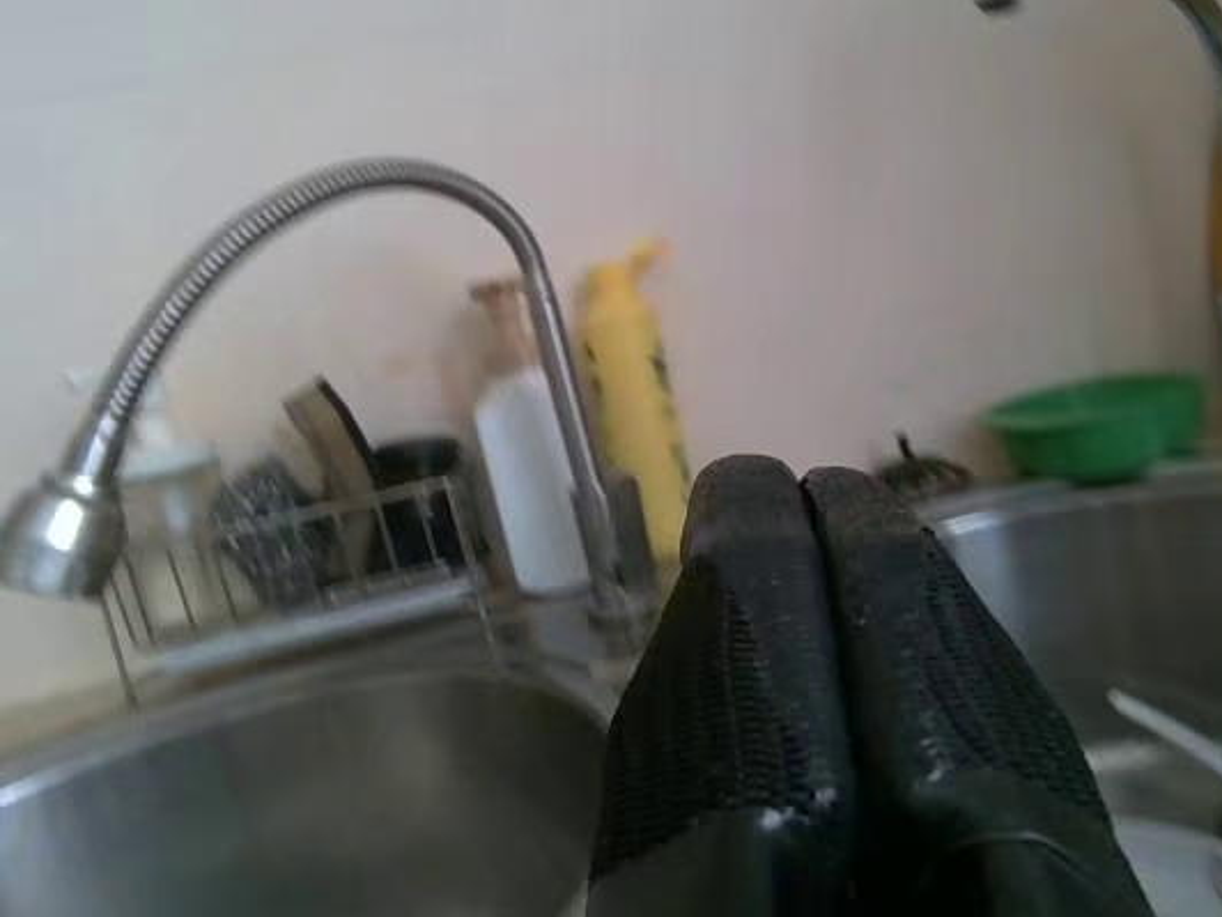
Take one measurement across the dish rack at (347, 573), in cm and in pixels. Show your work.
Real size ~ 20.6 cm
Edges: (107, 615), (483, 550)
Size in the image = sqrt((483 - 107)**2 + (615 - 550)**2) = 382 px
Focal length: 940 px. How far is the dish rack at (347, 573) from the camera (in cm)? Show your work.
Distance = focal length * real size / size in the image = 940 * 20.6 / 382 = 50.7 cm
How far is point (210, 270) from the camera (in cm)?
36.3
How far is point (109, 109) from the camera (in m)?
0.524
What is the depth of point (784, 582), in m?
0.070
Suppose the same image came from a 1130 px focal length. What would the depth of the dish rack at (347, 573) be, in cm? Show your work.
Distance = focal length * real size / size in the image = 1130 * 20.6 / 382 = 60.9 cm
